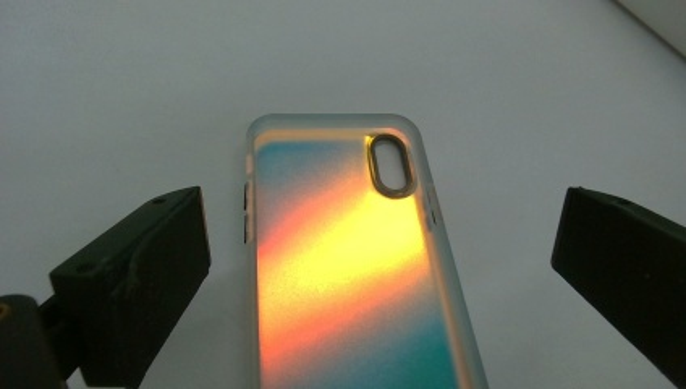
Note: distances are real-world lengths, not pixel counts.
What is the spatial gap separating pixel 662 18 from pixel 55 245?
36.9cm

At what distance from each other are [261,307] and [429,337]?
0.06 meters

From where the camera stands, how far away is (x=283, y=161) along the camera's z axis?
150 mm

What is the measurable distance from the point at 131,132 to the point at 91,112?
0.02 metres

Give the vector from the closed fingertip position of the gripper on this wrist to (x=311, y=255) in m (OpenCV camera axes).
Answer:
(-0.022, 0.021, 0.020)

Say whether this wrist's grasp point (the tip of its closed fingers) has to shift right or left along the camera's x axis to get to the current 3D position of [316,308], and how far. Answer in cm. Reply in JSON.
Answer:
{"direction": "left", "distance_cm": 1.9}

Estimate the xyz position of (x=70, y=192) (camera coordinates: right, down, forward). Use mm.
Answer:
(-100, -1, 128)

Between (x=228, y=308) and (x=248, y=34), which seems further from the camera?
(x=248, y=34)

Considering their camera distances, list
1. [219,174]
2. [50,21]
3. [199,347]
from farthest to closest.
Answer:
[50,21], [219,174], [199,347]

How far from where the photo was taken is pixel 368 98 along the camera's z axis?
0.580ft

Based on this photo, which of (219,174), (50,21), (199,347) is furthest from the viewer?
(50,21)

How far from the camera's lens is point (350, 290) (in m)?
0.13

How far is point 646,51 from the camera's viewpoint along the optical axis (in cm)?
24.1

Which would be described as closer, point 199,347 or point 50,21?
point 199,347

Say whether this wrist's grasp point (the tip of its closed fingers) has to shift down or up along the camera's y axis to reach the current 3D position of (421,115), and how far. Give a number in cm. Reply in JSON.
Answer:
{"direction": "up", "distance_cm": 4.2}

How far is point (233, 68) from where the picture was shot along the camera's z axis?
0.17 meters

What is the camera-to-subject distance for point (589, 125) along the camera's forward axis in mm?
195

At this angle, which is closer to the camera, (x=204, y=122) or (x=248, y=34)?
(x=204, y=122)

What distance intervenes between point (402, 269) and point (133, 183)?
108mm

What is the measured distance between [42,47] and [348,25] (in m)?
0.15

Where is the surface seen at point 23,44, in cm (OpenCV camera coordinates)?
(-14.2, -6.7, 15.5)

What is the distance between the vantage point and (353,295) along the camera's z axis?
127 mm

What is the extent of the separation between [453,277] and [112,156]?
0.14 metres

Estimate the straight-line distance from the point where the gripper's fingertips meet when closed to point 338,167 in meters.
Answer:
0.04

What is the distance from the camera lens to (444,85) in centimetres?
19.1

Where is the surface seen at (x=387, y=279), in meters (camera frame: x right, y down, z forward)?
(0.017, 0.032, 0.132)

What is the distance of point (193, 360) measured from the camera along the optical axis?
109mm
